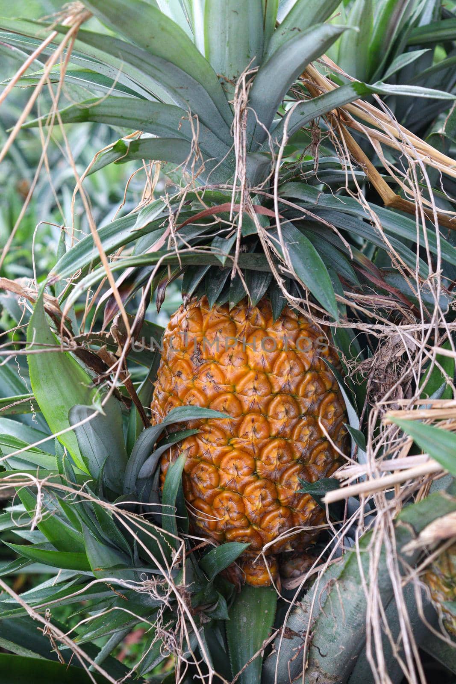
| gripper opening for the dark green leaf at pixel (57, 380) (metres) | 0.03 |
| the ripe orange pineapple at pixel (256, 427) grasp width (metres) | 0.12 |
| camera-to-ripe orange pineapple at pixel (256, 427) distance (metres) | 0.40 |
